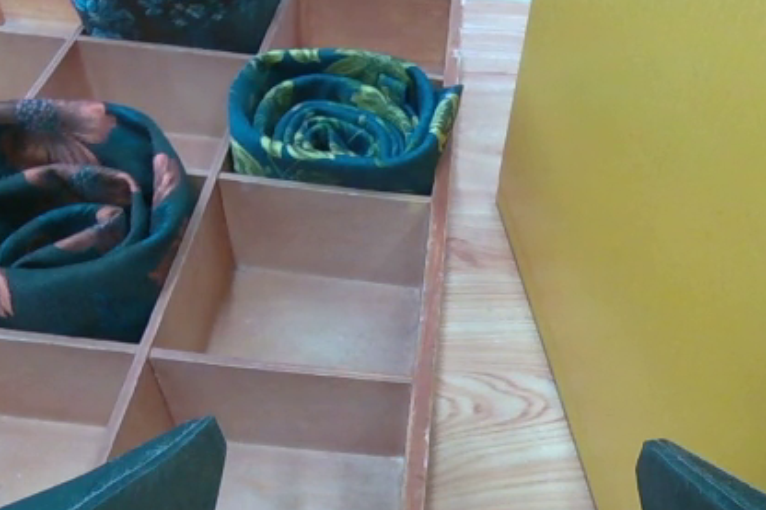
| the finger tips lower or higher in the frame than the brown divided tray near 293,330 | lower |
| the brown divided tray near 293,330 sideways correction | left by 5.7 cm |
